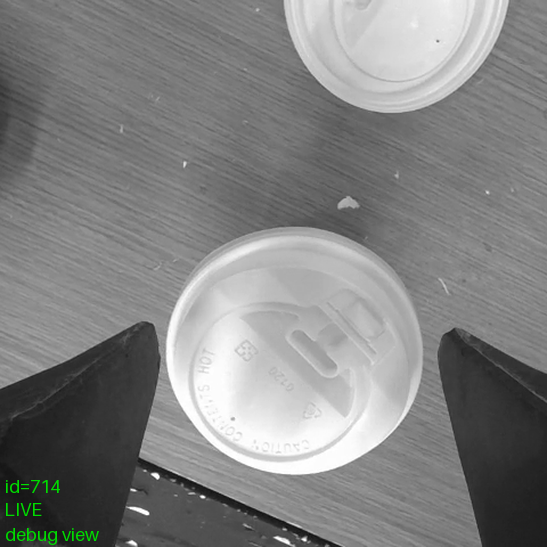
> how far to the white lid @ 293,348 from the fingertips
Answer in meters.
0.012m
